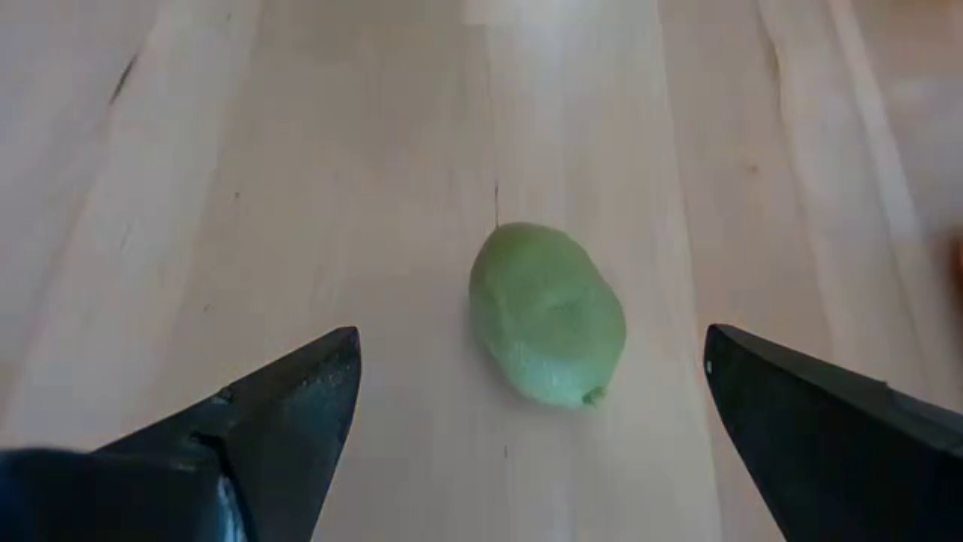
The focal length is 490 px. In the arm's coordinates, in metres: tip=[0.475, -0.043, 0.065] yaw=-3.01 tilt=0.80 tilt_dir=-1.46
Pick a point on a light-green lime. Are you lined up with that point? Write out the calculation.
Light-green lime: pixel (545, 313)
Where the gripper would land if it went straight down: (514, 393)
Offset right in the image ~ 0.008 m
Offset up in the image ~ 0.019 m
Image right, in the arm's axes = (cos(yaw), sin(yaw)) = (cos(-3.01), sin(-3.01)) = (-0.991, -0.131)
Image up, in the arm's axes = (-sin(yaw), cos(yaw)) = (0.131, -0.991)
Move = offset right * image right + offset up * image up = 0.008 * (-0.991, -0.131) + 0.019 * (0.131, -0.991) = (-0.005, -0.020) m
Target = tip + move = (0.475, -0.043) + (-0.005, -0.020) = (0.470, -0.063) m
Distance to move = sqrt((-0.005)**2 + (-0.020)**2) = 0.021 m
Lined up (within 0.02 m)? 0.021 >= 0.02, so no
